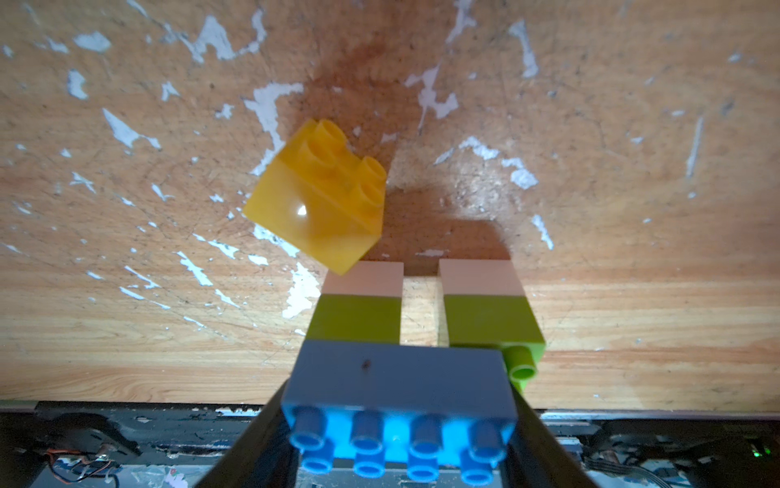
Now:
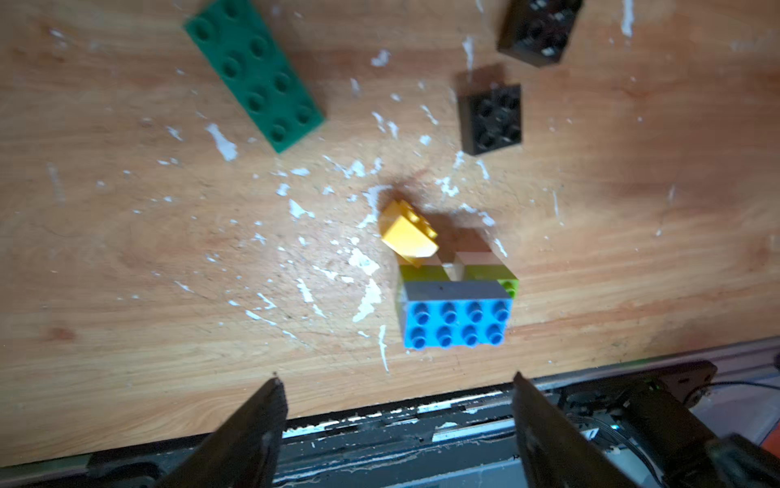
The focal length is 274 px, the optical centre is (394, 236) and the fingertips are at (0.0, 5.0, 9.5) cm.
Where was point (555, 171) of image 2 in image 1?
[719, 65]
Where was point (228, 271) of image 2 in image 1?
[60, 230]
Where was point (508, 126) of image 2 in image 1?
out of view
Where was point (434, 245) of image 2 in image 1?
[369, 236]
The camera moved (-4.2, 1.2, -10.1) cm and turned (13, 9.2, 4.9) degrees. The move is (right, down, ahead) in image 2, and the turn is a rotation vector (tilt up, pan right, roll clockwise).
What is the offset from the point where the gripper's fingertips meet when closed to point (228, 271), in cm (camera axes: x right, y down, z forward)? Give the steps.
Same point in image 1: (60, 230)
Lens distortion: small
With the camera's turn undone = (60, 230) rotated by (-13, -9.2, -4.9) degrees = (-92, 340)
Parallax in x = -92 − 228 = -320 px
Pixels from centre = -92 − 394 = -486 px
Depth = (focal length × move right − pixels from centre × move ahead) / parallax = (274 × (-4.2) − (-486) × (-10.1)) / (-320) = (-1150.8 − 4908.6) / (-320) = -6059.4 / (-320) = 18.9 cm
Right of the camera ≈ -11.5 cm
Down from the camera ≈ 2.2 cm
From the fingertips = (right, down, depth) − fingertips = (-11.5, 2.2, 18.9) − (0.0, 5.0, 9.5) = (-11.5, -2.8, 9.4) cm
If I closed now, would that point be between the fingertips? no
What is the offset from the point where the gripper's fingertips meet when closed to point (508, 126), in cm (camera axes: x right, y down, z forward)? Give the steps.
Same point in image 1: out of view, so can't triangulate
Depth by eye ≈ 16.1 cm
Right of the camera ≈ 6.6 cm
Down from the camera ≈ -6.1 cm
From the fingertips = (right, down, depth) − fingertips = (6.6, -6.1, 16.1) − (0.0, 5.0, 9.5) = (6.6, -11.1, 6.6) cm
If I closed now, would that point be between the fingertips? no
